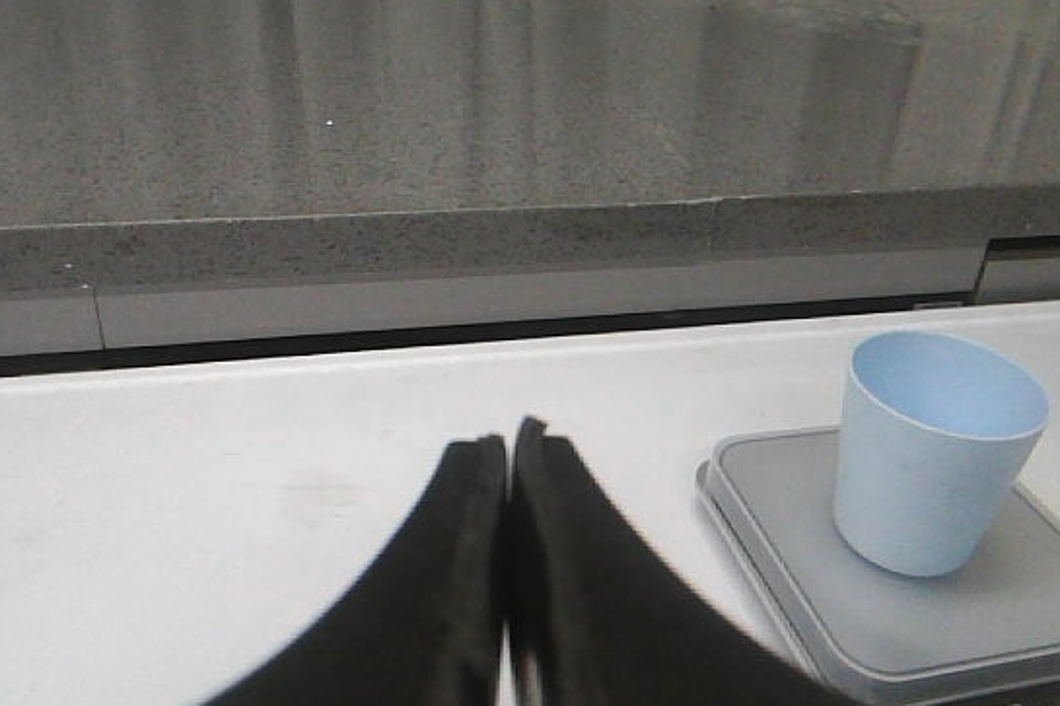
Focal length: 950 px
Distance from the cup at (930, 386) to the scale at (1000, 654) in mm? Roughly is fine. Just the number. Answer: 106
What length does the cup at (930, 386) have in mm? Roughly is fine. Just the number. Answer: 100
